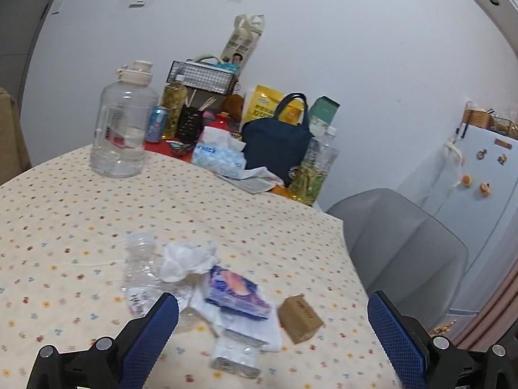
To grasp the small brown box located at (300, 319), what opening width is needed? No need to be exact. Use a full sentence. A gripper closing on the small brown box located at (300, 319) needs an opening of about 4 cm.
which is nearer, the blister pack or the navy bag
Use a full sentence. Of the blister pack and the navy bag, the one in front from the camera's view is the blister pack.
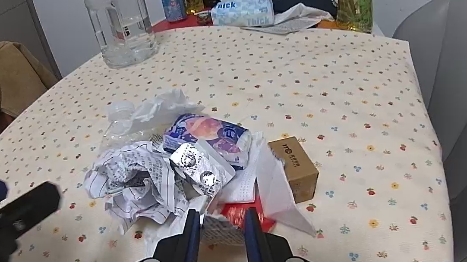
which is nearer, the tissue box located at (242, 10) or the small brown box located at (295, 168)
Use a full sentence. Of the tissue box located at (242, 10) and the small brown box located at (295, 168), the one in front from the camera's view is the small brown box.
